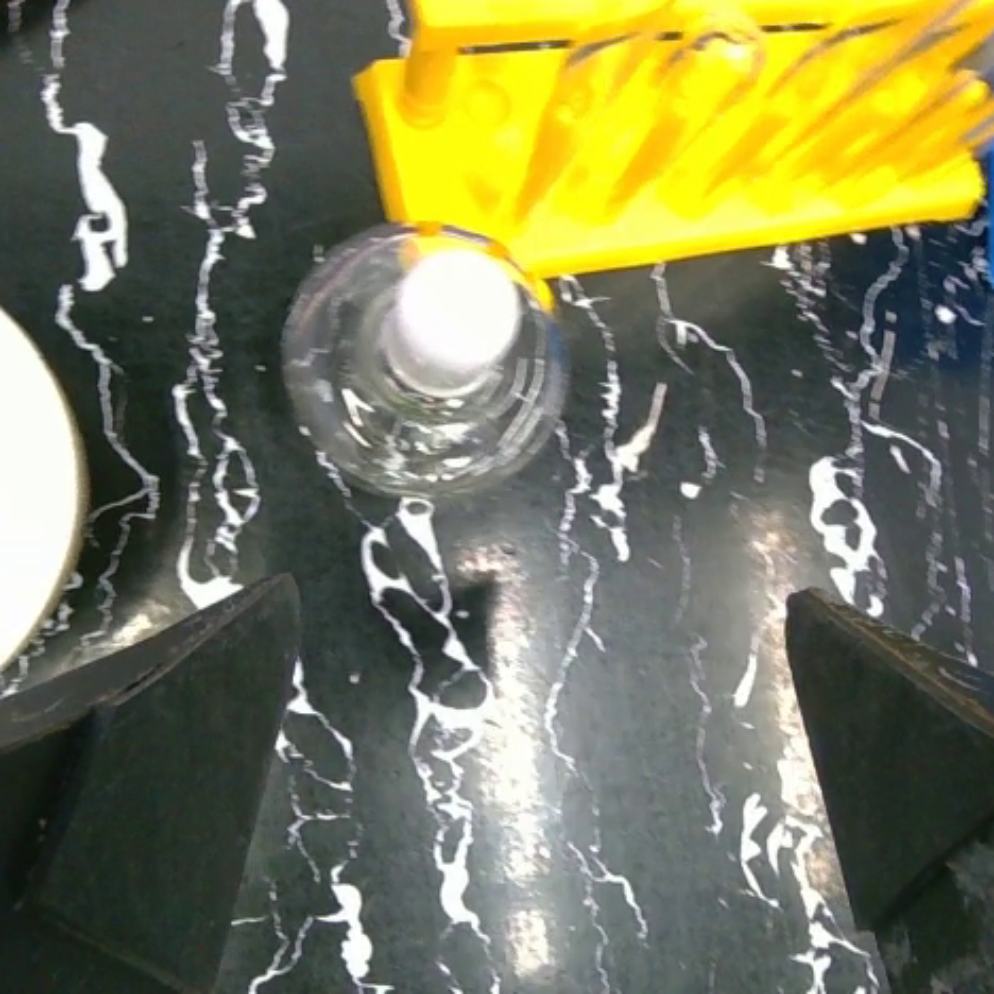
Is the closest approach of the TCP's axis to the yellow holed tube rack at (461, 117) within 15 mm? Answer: Nope
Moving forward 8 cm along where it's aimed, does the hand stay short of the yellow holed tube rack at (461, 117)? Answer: Yep
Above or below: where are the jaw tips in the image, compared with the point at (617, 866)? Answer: Above
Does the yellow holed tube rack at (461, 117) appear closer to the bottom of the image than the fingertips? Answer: Nope
